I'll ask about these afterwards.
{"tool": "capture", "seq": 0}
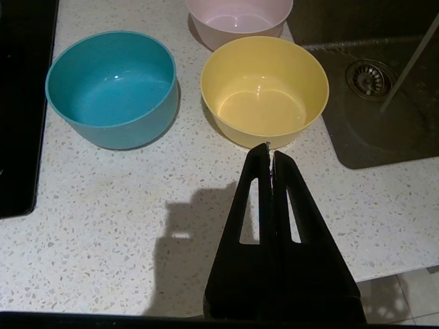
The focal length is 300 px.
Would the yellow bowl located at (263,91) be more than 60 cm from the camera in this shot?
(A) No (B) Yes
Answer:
A
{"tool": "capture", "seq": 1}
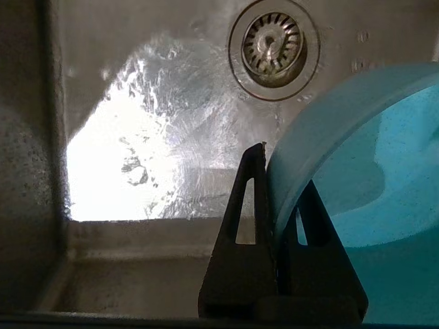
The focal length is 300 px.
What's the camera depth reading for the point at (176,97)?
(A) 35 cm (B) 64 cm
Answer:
A
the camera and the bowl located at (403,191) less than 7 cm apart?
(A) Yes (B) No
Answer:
B
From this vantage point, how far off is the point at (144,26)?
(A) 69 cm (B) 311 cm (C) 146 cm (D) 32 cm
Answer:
D
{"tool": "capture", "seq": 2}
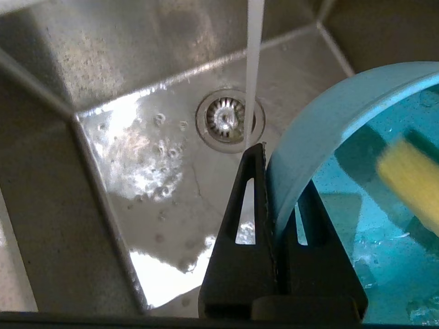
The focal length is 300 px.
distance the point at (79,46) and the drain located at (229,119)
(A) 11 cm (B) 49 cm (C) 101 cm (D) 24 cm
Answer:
D
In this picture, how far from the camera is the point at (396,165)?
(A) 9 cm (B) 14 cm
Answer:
B
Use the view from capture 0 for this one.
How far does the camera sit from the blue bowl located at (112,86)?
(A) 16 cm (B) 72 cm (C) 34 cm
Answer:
C
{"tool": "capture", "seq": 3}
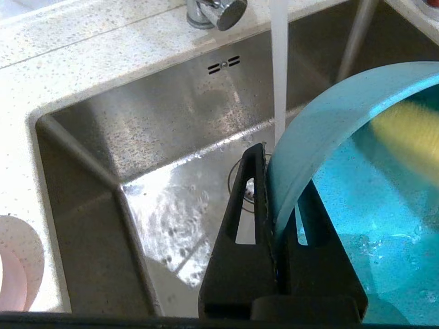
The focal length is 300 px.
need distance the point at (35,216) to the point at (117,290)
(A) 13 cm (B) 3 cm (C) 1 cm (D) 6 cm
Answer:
A
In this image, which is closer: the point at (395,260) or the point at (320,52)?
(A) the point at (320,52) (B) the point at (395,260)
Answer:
B
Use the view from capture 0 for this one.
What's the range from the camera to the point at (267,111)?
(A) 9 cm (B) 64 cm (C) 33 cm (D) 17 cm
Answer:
C
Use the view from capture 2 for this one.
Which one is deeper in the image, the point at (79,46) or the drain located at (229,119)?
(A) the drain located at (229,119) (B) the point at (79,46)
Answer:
A
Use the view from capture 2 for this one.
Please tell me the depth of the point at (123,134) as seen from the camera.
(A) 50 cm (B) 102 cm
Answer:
A
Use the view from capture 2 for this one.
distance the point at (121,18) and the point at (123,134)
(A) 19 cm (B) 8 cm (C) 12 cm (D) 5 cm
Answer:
A
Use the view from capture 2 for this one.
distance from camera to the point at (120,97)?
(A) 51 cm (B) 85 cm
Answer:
A
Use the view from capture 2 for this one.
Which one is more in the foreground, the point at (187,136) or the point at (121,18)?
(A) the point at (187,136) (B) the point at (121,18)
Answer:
B
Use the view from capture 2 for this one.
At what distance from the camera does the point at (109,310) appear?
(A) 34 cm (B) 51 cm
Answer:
A
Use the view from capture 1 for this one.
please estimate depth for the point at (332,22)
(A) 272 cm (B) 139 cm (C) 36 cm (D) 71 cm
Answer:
C
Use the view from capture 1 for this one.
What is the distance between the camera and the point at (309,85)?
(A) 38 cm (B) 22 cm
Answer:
A
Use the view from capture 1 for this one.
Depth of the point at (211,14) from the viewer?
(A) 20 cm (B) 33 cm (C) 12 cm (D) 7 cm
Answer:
B
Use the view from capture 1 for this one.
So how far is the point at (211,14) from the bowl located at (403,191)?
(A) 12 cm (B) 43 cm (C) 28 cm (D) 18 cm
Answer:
C
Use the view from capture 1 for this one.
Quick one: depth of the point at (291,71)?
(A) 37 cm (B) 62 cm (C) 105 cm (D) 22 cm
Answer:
A
